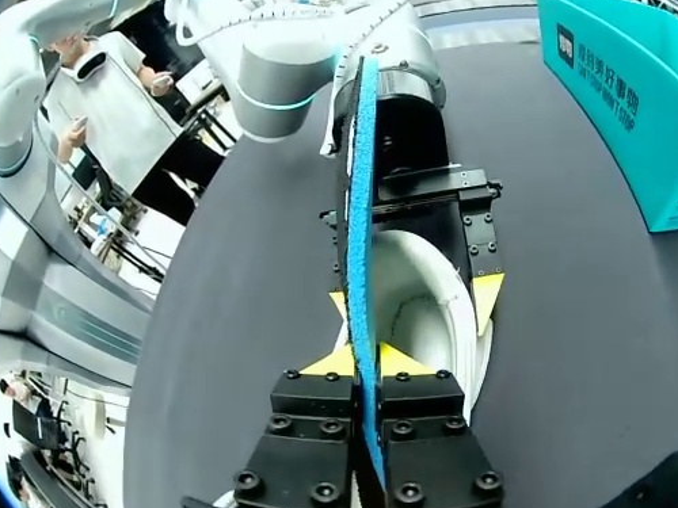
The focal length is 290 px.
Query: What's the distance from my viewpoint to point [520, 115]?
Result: 27.1cm
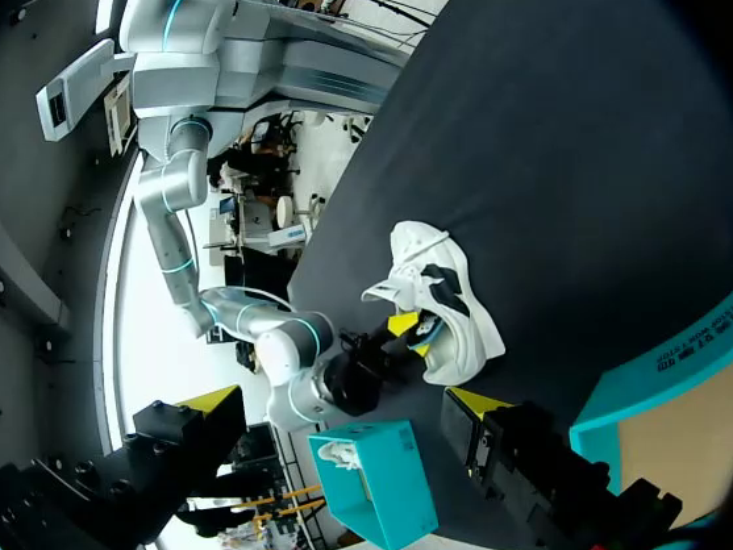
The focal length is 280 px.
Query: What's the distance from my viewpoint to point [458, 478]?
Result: 41.0cm
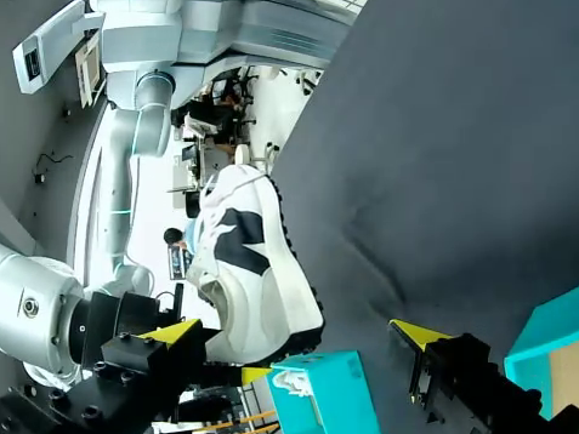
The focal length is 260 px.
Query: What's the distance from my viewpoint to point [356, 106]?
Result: 50.4cm
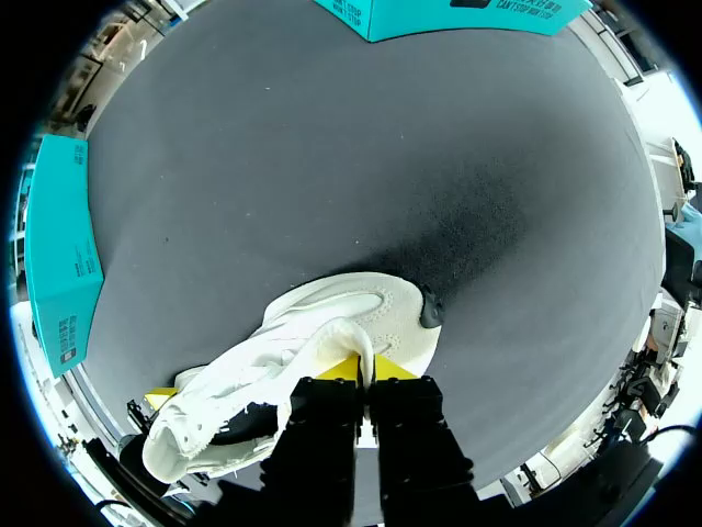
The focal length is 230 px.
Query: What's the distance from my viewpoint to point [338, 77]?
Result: 13.8cm
